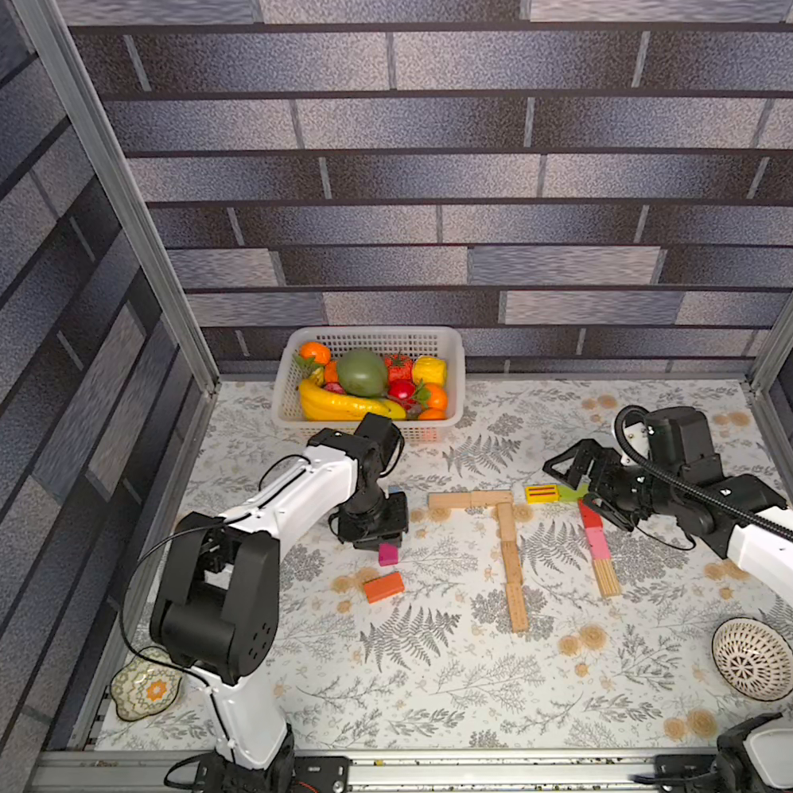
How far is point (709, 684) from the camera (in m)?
0.842
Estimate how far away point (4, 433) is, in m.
0.705
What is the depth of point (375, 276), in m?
1.094
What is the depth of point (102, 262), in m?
0.910
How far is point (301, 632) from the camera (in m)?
0.890
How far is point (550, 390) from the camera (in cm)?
121.4
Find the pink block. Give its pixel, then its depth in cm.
(599, 548), 97.4 cm
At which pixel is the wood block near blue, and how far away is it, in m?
(506, 513), 1.017 m
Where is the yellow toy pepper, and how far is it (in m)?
(433, 370), 1.160 m
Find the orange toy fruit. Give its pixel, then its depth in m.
(318, 351), 1.149 m
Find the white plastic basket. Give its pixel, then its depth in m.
(447, 342), 1.171 m
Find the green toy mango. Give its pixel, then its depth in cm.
(363, 373), 110.3 cm
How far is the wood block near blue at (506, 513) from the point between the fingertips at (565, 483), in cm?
22.2
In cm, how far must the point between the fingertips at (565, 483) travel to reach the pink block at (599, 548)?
21.7
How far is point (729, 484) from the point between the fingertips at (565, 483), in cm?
25.7
